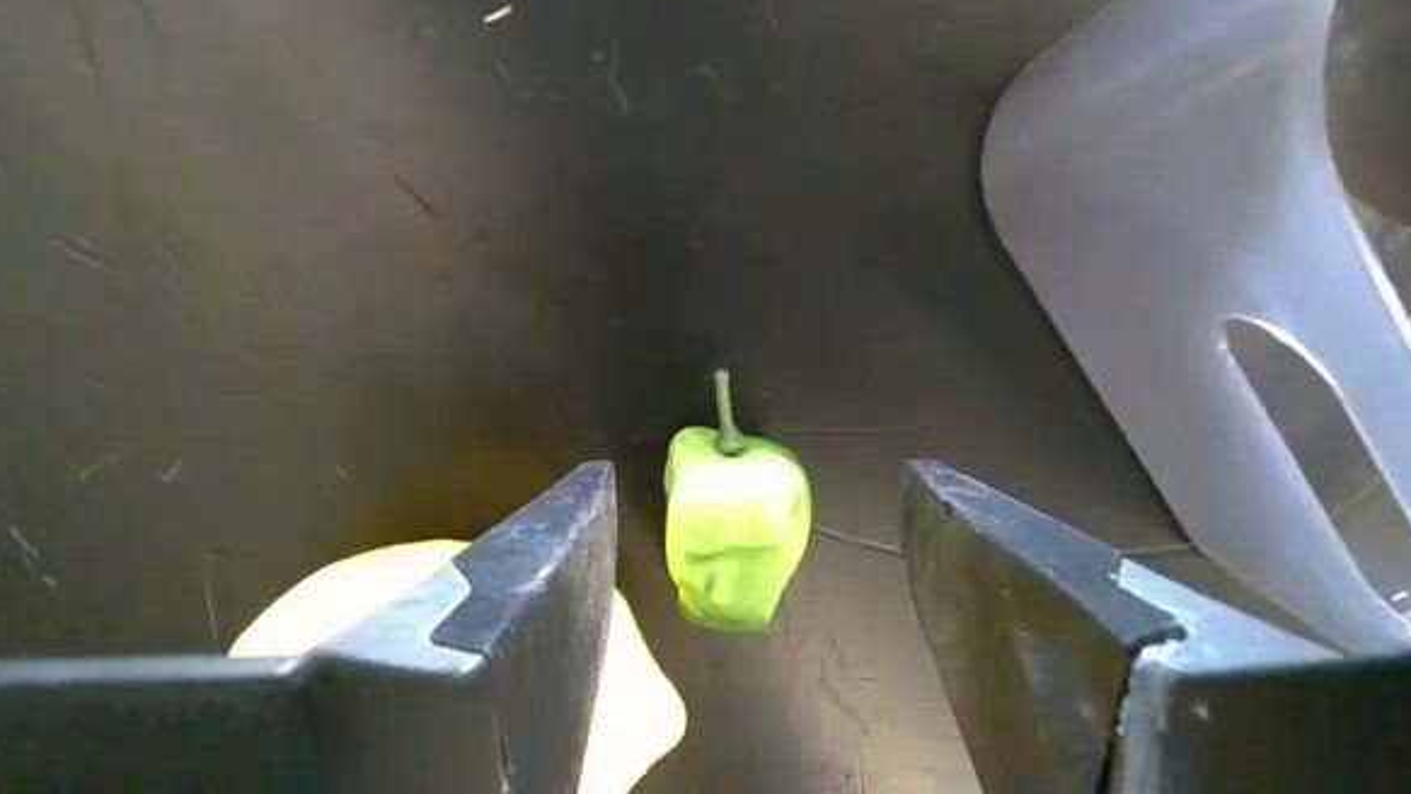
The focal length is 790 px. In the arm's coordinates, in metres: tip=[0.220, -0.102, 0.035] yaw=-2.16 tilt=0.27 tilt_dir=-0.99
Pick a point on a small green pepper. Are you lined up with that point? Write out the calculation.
Small green pepper: pixel (734, 526)
Going straight down, the gripper lands at: (744, 453)
Error right in the picture ≈ -0.002 m
Error up in the picture ≈ -0.012 m
Picture right, in the arm's axes = (cos(yaw), sin(yaw)) = (cos(-2.16), sin(-2.16)) = (-0.556, -0.831)
Picture up, in the arm's axes = (-sin(yaw), cos(yaw)) = (0.831, -0.556)
Move = error right × picture right + error up × picture up = -0.002 × (-0.556, -0.831) + (-0.012) × (0.831, -0.556) = (-0.009, 0.008) m
Goal = tip + move = (0.220, -0.102) + (-0.009, 0.008) = (0.211, -0.094) m
Distance to move = √((-0.009)² + 0.008²) = 0.012 m
Lined up (within 0.02 m)? 0.012 < 0.02, so yes
